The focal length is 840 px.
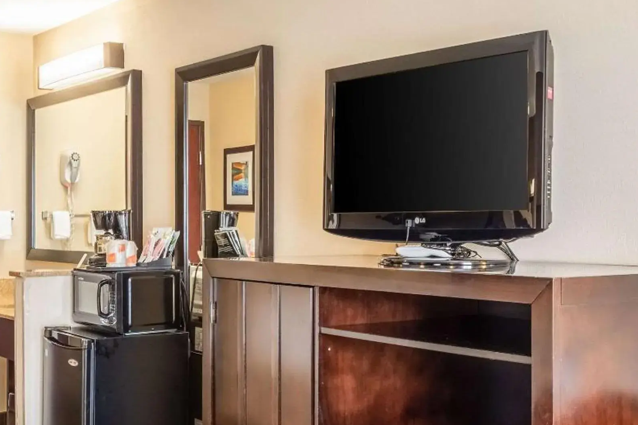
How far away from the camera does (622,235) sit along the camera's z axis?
2.13 m

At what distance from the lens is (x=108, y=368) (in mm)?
3355

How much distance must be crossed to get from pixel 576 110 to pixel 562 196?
0.76 ft

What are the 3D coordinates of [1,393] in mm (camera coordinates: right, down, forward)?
(-1965, 1122, 5180)

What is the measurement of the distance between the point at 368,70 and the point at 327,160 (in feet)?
0.99

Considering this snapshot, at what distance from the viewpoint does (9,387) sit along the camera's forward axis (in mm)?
4287

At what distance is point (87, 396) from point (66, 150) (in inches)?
73.4

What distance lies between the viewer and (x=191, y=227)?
12.4 feet

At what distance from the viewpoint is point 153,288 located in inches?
140

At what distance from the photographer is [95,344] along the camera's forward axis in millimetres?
3323

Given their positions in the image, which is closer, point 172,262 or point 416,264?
point 416,264

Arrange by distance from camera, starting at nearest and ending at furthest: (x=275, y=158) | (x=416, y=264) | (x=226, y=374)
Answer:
(x=416, y=264) → (x=226, y=374) → (x=275, y=158)

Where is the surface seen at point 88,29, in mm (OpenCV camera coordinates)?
(-1230, -973, 4618)

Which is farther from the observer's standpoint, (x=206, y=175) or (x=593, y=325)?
(x=206, y=175)

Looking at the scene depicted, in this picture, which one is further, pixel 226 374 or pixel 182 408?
pixel 182 408

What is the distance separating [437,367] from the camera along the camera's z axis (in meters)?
2.40

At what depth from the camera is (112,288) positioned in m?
3.44

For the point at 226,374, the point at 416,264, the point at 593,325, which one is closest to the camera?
the point at 593,325

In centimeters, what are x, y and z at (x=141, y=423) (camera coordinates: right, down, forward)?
(-73, 87, 343)

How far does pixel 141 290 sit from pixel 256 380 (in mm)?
1249

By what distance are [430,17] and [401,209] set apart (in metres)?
0.69

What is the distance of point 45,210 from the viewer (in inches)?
195

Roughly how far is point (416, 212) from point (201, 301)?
3.73 ft
